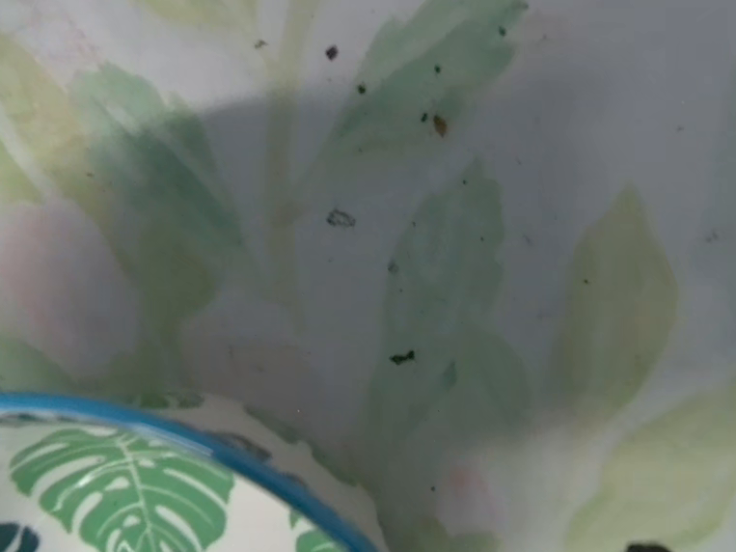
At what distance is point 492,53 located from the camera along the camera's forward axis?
4.59 inches

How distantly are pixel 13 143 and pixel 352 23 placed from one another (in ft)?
0.251

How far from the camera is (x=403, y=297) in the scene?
5.27 inches

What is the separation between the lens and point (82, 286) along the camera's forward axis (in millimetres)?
145

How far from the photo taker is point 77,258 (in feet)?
0.470

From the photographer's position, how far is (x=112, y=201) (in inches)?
5.43

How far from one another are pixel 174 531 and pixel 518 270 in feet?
0.299

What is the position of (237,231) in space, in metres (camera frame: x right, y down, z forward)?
(-0.027, -0.009, 0.135)

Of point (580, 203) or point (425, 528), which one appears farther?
point (425, 528)

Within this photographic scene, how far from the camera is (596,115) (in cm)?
11.7

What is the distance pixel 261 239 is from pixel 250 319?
17 mm

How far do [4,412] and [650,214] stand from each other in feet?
0.364

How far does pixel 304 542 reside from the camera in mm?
145

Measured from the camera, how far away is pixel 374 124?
12.4 cm

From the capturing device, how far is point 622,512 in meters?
0.140

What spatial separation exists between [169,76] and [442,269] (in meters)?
0.065

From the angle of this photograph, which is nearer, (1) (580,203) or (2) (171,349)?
(1) (580,203)

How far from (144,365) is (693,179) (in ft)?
0.391

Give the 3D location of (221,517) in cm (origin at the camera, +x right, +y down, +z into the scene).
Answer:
(-3.1, 4.7, 14.6)

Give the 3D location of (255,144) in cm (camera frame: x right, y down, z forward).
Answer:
(-2.2, -2.5, 12.9)

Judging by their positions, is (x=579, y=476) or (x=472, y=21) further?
(x=579, y=476)
